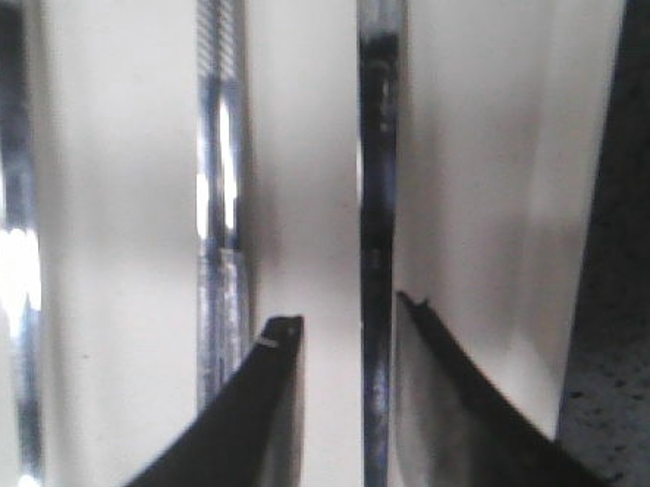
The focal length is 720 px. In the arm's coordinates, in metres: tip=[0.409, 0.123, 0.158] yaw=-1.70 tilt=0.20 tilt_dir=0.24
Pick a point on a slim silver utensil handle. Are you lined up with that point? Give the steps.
Slim silver utensil handle: at (13, 22)
Going straight down, the gripper lands at: (370, 285)
Offset right in the picture ≈ -0.070 m
Offset up in the picture ≈ 0.057 m
Picture right, in the arm's axes = (cos(yaw), sin(yaw)) = (cos(-1.70), sin(-1.70)) = (-0.129, -0.992)
Picture up, in the arm's axes = (-sin(yaw), cos(yaw)) = (0.992, -0.129)
Move = offset right × picture right + offset up × picture up = -0.070 × (-0.129, -0.992) + 0.057 × (0.992, -0.129) = (0.066, 0.062) m
Goal = tip + move = (0.409, 0.123) + (0.066, 0.062) = (0.475, 0.185) m
Length of the move = √(0.066² + 0.062²) = 0.091 m
Lined up (within 0.02 m)? 0.091 ≥ 0.02, so no
